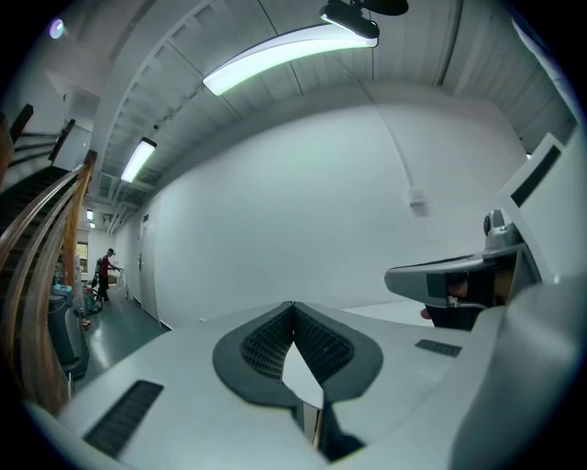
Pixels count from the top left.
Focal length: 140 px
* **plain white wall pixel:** (304, 212)
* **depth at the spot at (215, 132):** 144.6 centimeters
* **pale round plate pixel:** can't see any pale round plate
